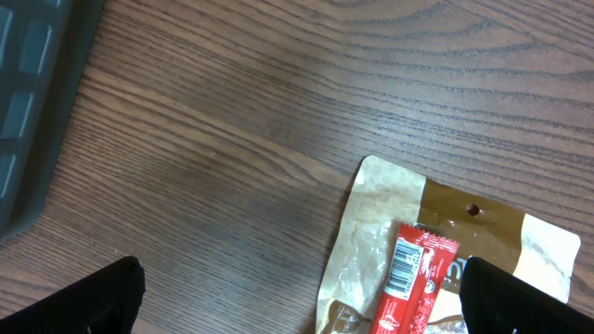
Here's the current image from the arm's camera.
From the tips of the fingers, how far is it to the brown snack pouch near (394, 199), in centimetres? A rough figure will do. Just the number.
12
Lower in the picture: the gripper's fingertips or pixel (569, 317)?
pixel (569, 317)
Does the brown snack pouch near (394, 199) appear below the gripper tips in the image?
no
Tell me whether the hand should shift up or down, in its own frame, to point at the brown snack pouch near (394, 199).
down
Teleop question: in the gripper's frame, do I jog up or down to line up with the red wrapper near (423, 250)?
down
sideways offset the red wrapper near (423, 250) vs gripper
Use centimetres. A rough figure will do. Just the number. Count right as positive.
+7
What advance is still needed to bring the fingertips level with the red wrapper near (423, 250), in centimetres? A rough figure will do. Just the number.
6
